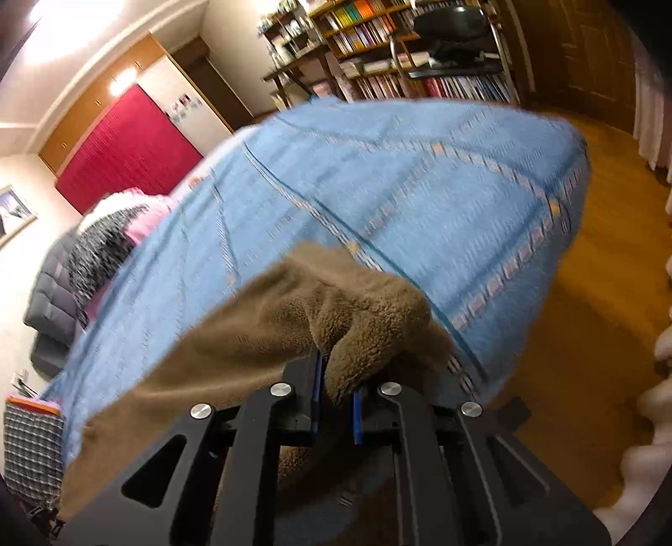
1. Now determine: point (490, 154) or point (343, 210), which is farther from the camera?
Point (343, 210).
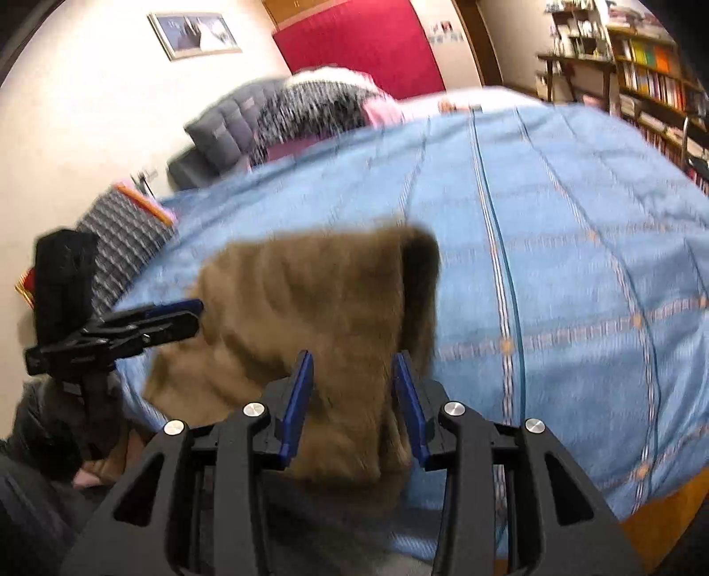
2. Now determine: point (282, 166) or point (426, 426), which is farther from the camera?
Point (282, 166).
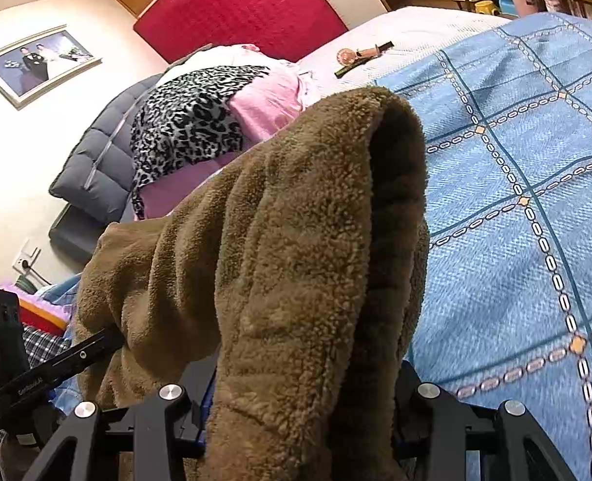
3. Now determine: point (236, 407) or point (64, 358), which is farther from the camera?
Point (64, 358).
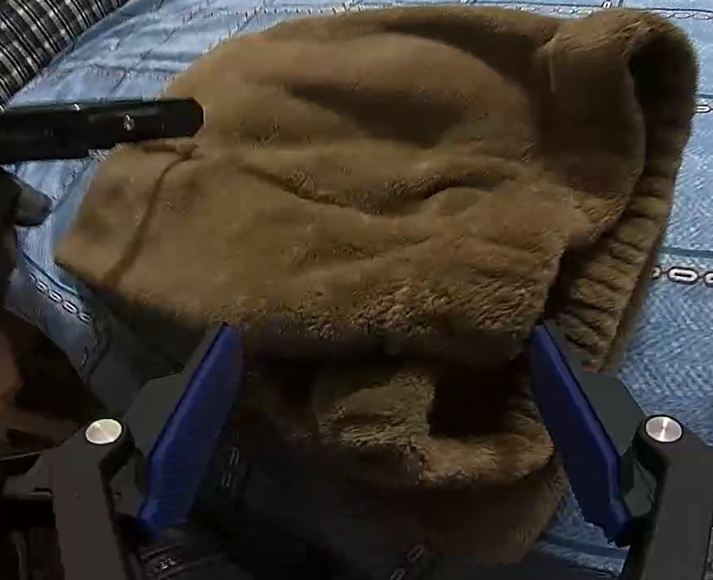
4. Now determine: point (292, 407) or point (230, 359), which is farther from the camera?
Point (292, 407).
